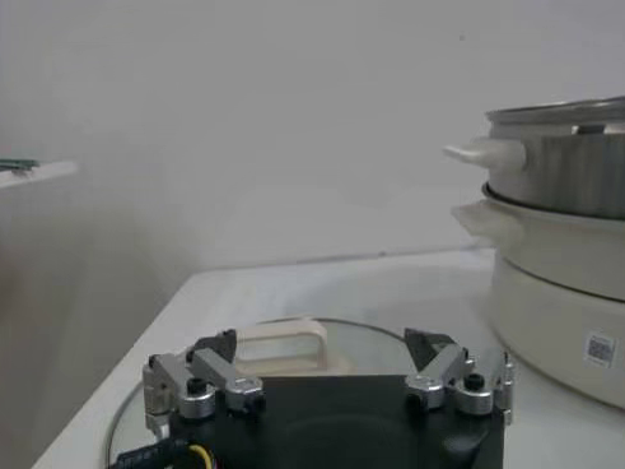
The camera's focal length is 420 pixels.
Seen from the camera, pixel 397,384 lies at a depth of 0.173m.
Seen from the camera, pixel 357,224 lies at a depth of 0.697m.
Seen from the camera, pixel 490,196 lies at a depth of 0.375m.
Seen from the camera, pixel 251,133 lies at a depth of 0.660m.
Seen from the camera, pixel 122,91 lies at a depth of 0.645m.
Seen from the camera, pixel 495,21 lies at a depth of 0.611m.
